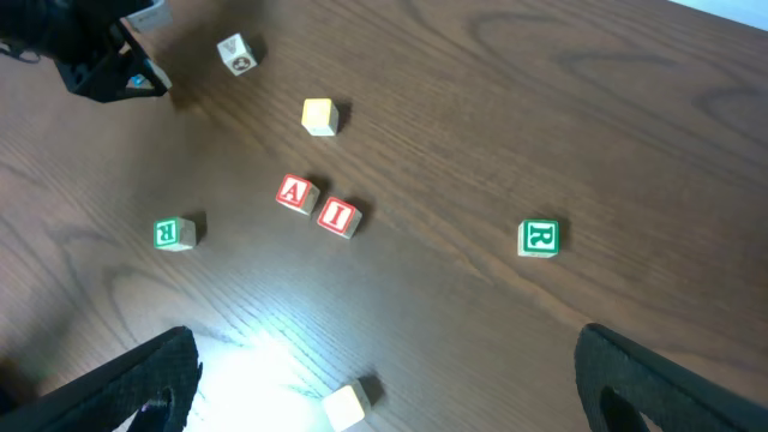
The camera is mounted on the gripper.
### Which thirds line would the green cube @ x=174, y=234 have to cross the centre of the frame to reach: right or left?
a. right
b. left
a

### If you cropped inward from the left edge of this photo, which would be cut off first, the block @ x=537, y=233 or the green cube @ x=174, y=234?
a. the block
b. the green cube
b

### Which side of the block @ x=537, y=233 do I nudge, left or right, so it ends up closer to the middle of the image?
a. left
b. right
b

